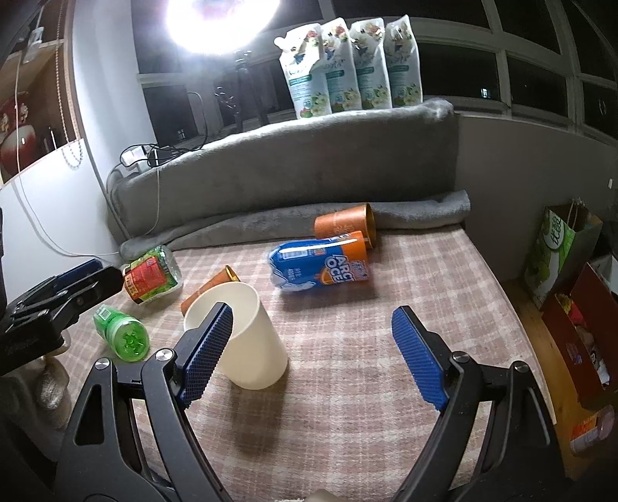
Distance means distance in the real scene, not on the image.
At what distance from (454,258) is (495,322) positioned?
127mm

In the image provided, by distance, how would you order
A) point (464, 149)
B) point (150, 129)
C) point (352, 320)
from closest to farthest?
point (352, 320) → point (464, 149) → point (150, 129)

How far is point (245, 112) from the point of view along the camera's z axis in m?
0.46

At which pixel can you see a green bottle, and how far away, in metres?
(121, 334), 0.232 metres

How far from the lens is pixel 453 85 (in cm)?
83.6

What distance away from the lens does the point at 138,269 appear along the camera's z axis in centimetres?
32.9

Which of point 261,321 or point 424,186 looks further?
point 424,186

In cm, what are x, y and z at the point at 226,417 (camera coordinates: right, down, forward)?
(-8.6, 17.8, 18.7)

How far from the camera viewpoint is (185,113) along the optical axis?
0.96 metres

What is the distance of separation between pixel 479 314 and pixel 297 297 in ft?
0.79

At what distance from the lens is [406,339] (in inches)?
3.79

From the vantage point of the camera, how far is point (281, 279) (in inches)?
11.65

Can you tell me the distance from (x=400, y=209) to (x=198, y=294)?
0.33m

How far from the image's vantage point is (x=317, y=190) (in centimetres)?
43.4

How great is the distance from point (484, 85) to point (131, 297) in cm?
159.5

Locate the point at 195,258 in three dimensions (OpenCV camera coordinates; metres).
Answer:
(-0.245, 0.029, 0.465)

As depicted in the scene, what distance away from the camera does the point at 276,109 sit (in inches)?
42.84

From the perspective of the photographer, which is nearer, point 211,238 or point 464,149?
point 464,149
